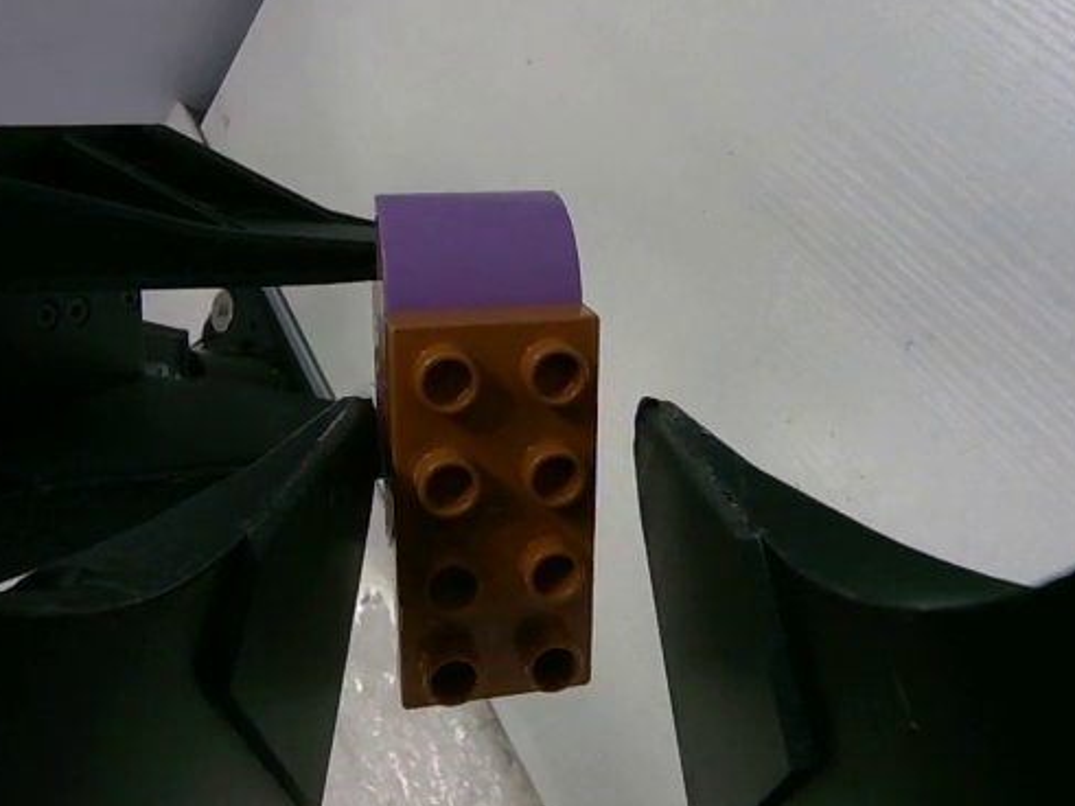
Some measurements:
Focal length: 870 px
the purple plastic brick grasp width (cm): 3.0
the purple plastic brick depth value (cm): 13.7
